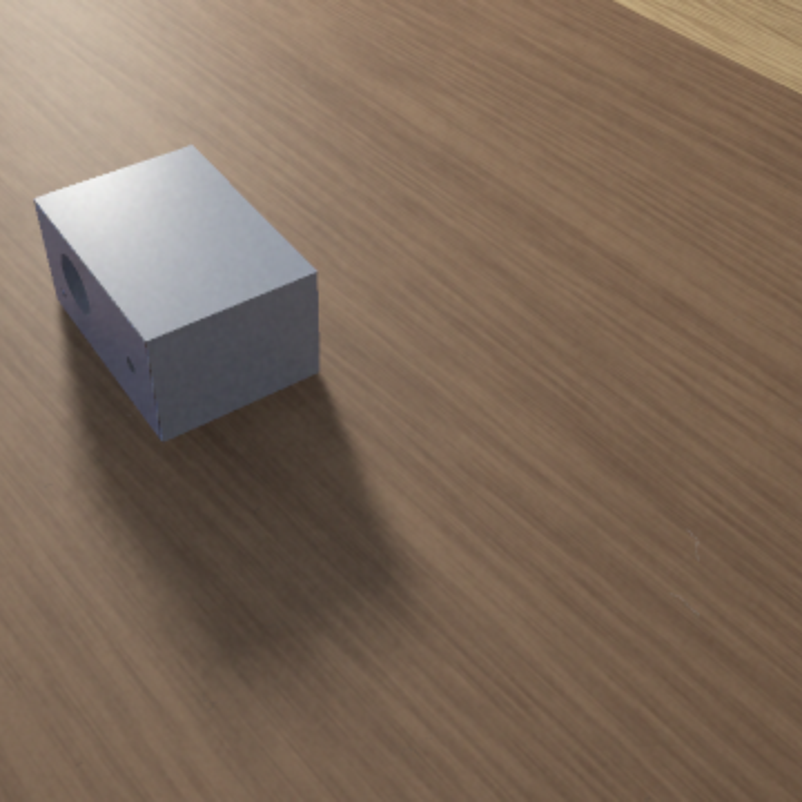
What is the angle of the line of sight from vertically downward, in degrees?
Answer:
44
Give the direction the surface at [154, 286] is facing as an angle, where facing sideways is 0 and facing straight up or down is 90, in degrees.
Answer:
90
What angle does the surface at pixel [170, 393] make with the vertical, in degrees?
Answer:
0
